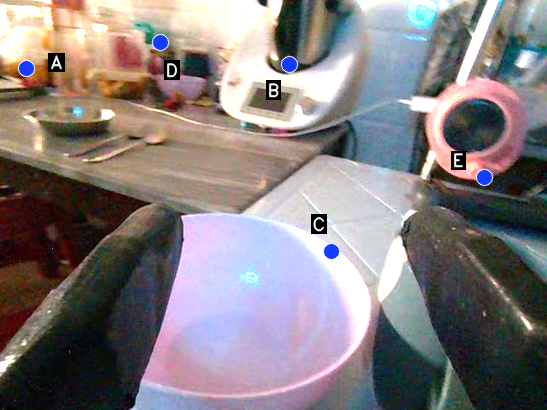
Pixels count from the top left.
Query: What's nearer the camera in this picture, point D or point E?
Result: Point E.
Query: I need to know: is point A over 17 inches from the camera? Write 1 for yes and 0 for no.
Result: 1
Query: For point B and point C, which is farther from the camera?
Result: Point B.
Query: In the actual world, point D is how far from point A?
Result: 15.6 inches.
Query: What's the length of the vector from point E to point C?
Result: 16.6 inches.
